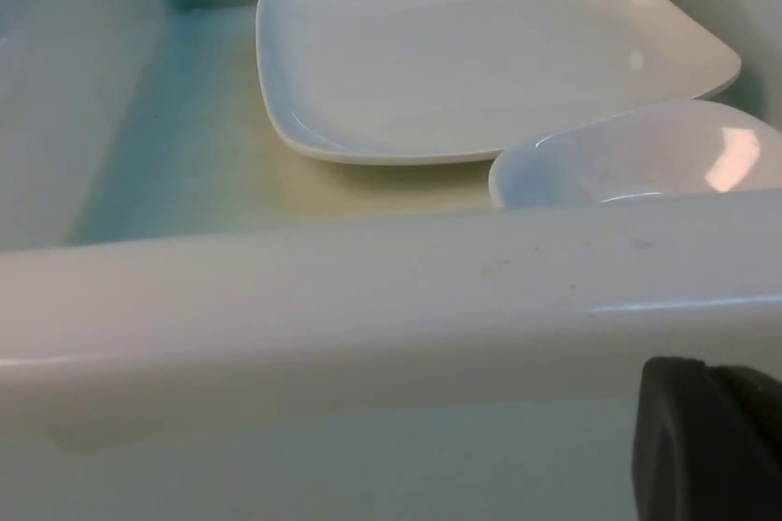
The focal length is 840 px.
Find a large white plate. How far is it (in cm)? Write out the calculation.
Pixel: (449, 58)
Endpoints: (263, 89), (691, 19)
Apparent size = sqrt((691 - 263)^2 + (89 - 19)^2) = 434 px
True size ≈ 24.0 cm
Distance = focal length * true size / apparent size = 840 * 24.0 / 434 = 46.5 cm
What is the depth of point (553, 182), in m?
0.367
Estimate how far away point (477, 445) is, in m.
0.143
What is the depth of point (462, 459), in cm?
14.6
